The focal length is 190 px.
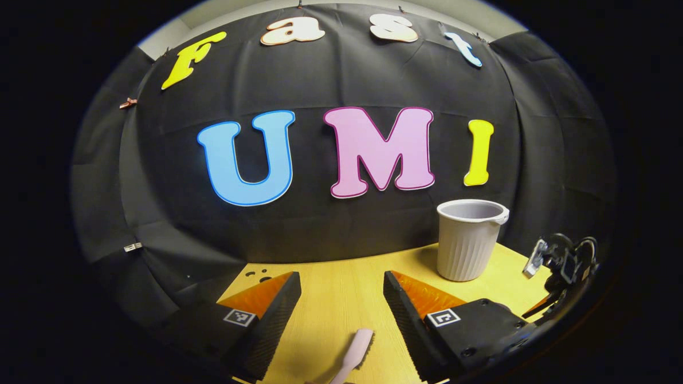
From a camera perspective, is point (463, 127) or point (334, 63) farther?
point (463, 127)

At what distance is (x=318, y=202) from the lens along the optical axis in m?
0.533

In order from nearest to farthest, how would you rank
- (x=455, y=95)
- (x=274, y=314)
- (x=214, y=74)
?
(x=274, y=314), (x=214, y=74), (x=455, y=95)

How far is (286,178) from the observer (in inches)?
19.49

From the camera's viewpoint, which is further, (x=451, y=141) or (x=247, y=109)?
(x=451, y=141)

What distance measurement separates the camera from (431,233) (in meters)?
0.611

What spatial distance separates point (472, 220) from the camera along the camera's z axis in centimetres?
35.4

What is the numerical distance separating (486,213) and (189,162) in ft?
3.145

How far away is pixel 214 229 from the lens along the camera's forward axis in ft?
1.676

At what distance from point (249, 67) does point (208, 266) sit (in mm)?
831

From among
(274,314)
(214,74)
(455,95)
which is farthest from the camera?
(455,95)

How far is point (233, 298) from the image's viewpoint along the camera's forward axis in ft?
0.280

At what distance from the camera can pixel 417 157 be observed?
52.5 centimetres

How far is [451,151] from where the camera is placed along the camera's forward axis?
0.543m

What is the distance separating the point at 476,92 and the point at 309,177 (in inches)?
30.93

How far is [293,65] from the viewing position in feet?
1.405

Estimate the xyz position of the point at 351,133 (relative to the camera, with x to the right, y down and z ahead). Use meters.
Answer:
(0.028, -0.186, 0.485)

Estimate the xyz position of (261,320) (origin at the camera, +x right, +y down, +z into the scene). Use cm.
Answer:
(-4.1, 7.7, 6.6)

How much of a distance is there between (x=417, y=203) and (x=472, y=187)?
0.259m

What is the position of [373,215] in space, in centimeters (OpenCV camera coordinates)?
(10.2, 8.4, 56.4)

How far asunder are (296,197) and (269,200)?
0.081 metres

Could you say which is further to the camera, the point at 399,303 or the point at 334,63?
the point at 334,63

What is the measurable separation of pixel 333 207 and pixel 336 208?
0.035 feet
